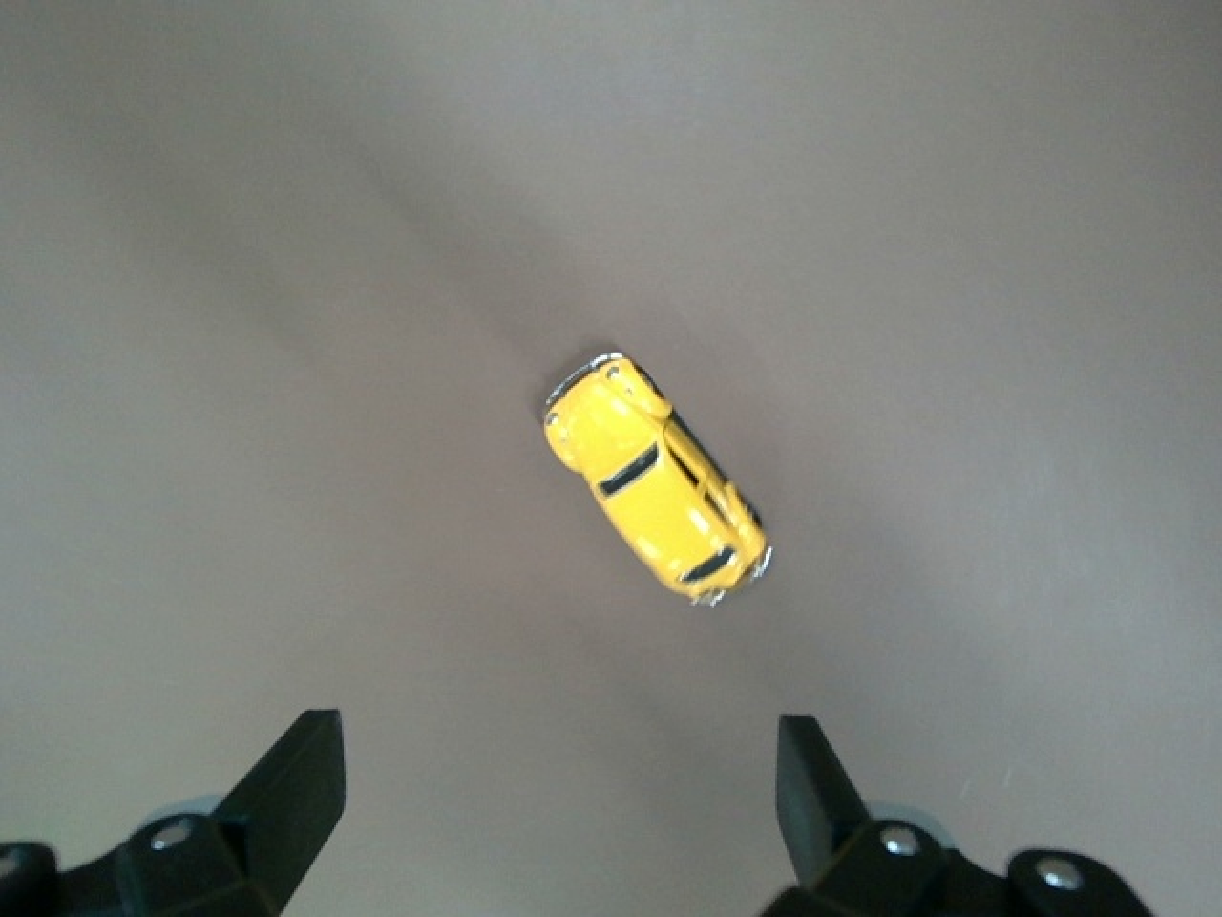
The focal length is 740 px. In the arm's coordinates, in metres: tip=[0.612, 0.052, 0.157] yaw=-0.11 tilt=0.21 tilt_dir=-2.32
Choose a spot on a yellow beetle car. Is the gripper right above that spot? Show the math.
Yellow beetle car: pixel (613, 428)
Where the gripper would land: (625, 524)
Gap right in the picture ~ -0.004 m
Gap up in the picture ~ 0.036 m
Picture right, in the arm's axes = (cos(yaw), sin(yaw)) = (cos(-0.11), sin(-0.11)) = (0.994, -0.110)
Picture up, in the arm's axes = (-sin(yaw), cos(yaw)) = (0.110, 0.994)
Move = gap right * picture right + gap up * picture up = -0.004 * (0.994, -0.110) + 0.036 * (0.110, 0.994) = (0.000, 0.036) m
Target = tip + move = (0.612, 0.052) + (0.000, 0.036) = (0.612, 0.088) m
Length of the move = sqrt(0.000**2 + 0.036**2) = 0.036 m
Lined up (within 0.02 m)? 0.036 >= 0.02, so no
